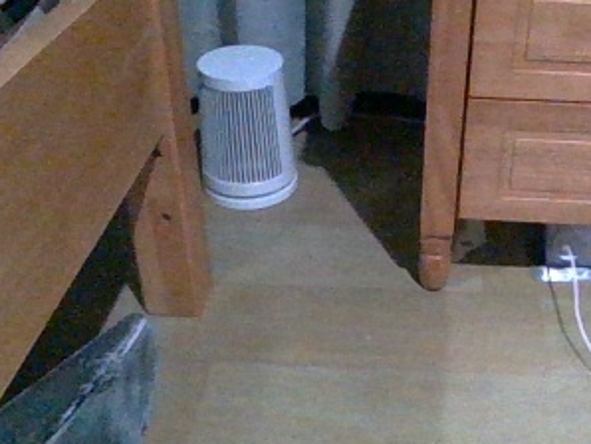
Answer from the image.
The distance between the lens and the spot at column 588, row 381 is 0.77m.
From the lens, the spot at column 108, row 94 is about 0.60m away.
In this image, the spot at column 348, row 151 is behind the spot at column 411, row 240 by roughly 0.18m.
Measured from the camera, the spot at column 352, row 141 is 1.18m away.
The camera's distance to the spot at column 590, row 419 comes out to 0.74m.
Measured from the camera, the spot at column 465, row 266 is 0.93m away.
From the spot at column 352, row 141 to the spot at column 411, row 240 it is 0.26m.
